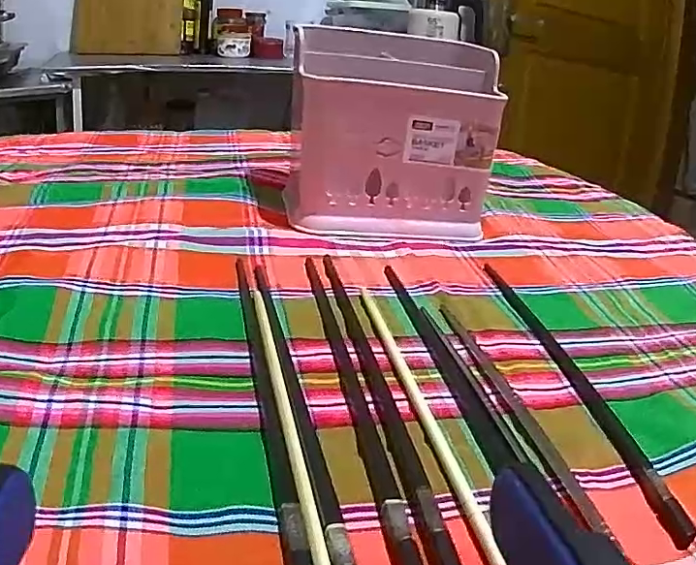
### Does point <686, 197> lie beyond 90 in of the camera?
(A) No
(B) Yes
(B)

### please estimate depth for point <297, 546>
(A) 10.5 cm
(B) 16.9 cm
(B)

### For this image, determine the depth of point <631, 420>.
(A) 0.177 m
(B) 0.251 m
(B)

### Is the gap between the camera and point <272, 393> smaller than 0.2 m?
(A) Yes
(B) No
(B)

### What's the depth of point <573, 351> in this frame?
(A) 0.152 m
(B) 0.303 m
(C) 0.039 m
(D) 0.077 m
(B)

